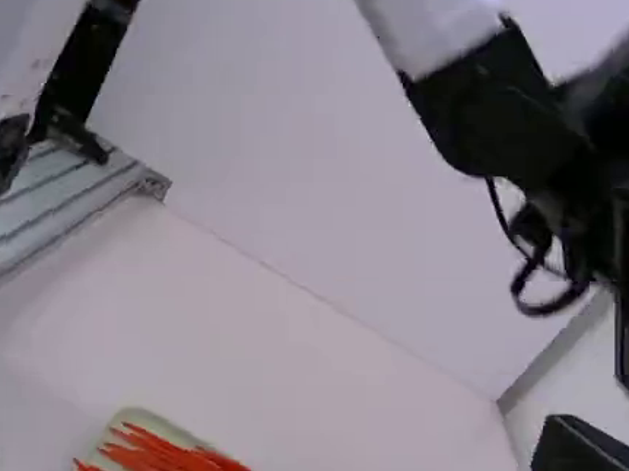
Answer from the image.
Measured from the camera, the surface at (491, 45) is 10 inches away.
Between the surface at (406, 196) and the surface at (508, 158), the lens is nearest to the surface at (508, 158).
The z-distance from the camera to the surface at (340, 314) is 34 inches.
